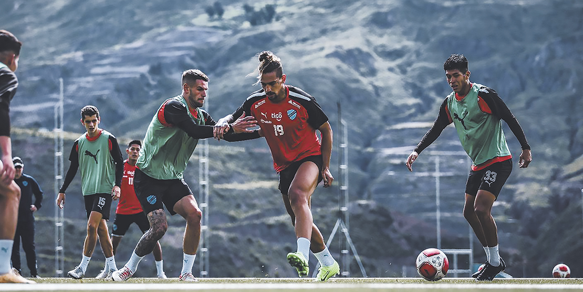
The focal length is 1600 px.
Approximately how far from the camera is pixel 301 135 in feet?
53.1

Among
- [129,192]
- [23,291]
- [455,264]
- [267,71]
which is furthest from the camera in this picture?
[455,264]

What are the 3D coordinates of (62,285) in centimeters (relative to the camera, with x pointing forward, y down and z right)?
(1270, 111, -182)

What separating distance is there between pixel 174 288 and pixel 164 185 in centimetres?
504

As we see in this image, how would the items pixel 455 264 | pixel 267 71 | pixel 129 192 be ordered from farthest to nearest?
pixel 455 264, pixel 129 192, pixel 267 71

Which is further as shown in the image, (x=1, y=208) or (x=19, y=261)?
(x=19, y=261)

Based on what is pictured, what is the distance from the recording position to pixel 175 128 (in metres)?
16.5

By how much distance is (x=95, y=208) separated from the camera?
21.1 m

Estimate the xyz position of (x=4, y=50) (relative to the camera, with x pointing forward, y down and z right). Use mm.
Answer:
(11797, -705, -2118)

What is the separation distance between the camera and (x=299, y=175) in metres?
15.6

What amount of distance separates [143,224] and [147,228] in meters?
0.32

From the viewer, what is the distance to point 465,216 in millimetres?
17172

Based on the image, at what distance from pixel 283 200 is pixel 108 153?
5117 millimetres

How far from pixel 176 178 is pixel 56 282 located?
164 cm

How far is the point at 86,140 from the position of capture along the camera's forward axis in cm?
2170

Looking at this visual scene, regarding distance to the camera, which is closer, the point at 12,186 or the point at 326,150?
the point at 12,186

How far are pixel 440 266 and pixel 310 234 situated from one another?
226 centimetres

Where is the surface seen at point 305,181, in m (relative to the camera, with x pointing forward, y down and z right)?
(15.41, 0.35, 0.13)

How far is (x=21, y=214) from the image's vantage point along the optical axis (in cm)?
2622

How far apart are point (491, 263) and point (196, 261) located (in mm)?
59866

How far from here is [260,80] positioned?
15734 mm

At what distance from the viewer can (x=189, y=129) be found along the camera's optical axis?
1578 centimetres

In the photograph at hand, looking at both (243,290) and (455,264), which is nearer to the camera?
(243,290)
